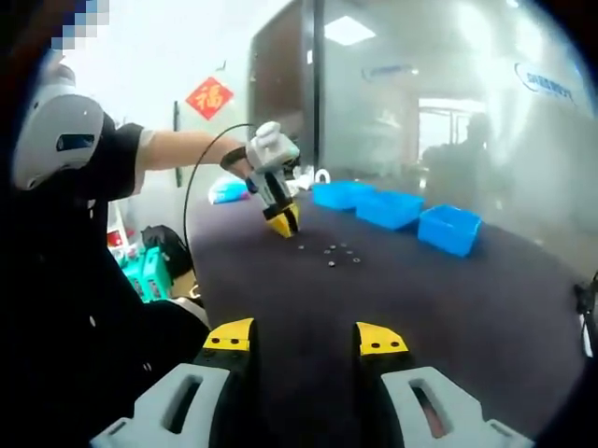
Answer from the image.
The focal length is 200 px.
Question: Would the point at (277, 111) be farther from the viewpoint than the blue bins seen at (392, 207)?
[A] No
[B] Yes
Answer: B

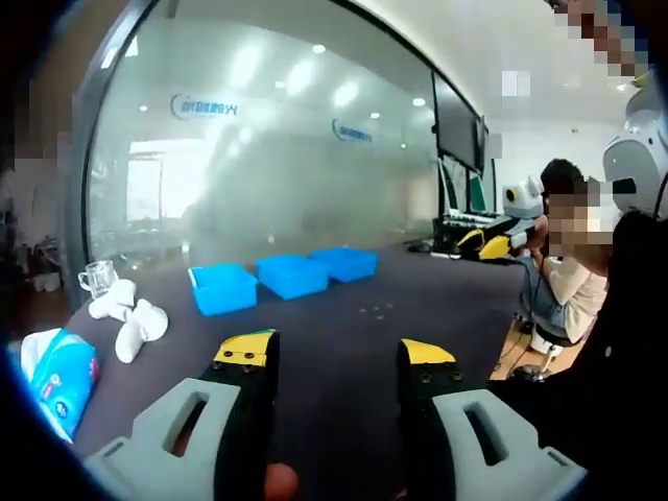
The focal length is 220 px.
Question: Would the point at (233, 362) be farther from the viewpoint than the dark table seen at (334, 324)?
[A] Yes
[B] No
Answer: B

